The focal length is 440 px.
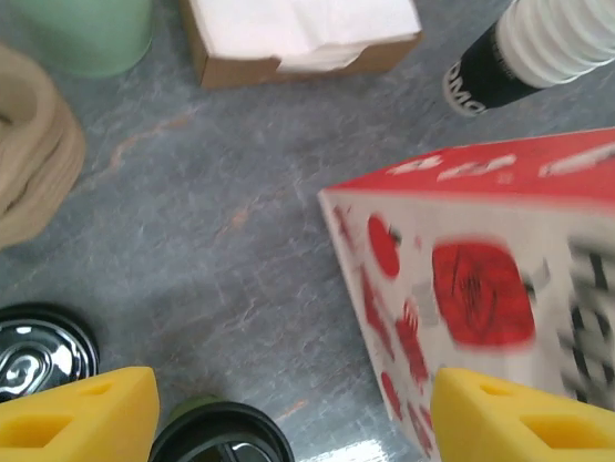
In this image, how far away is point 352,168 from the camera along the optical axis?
1.396 feet

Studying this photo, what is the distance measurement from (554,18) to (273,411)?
0.383 metres

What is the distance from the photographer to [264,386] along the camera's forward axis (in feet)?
1.200

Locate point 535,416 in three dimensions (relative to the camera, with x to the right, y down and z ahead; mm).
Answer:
(37, 30, 72)

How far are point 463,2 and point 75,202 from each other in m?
0.471

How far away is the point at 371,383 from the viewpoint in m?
0.398

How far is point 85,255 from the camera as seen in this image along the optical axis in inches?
13.17

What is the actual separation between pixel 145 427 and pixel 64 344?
0.229 meters

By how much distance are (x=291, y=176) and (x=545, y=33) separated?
235 mm

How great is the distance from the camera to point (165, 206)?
0.361 metres

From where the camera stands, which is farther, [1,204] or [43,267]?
[43,267]

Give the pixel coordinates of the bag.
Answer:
[493,281]

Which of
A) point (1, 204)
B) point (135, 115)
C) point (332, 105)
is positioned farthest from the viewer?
point (332, 105)

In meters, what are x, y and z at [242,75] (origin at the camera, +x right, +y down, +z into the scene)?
(-0.057, -0.135, 0.376)

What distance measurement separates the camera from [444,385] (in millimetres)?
88

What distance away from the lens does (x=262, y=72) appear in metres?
0.378

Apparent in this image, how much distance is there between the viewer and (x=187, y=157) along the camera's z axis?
0.373m

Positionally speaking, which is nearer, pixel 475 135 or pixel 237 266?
pixel 237 266
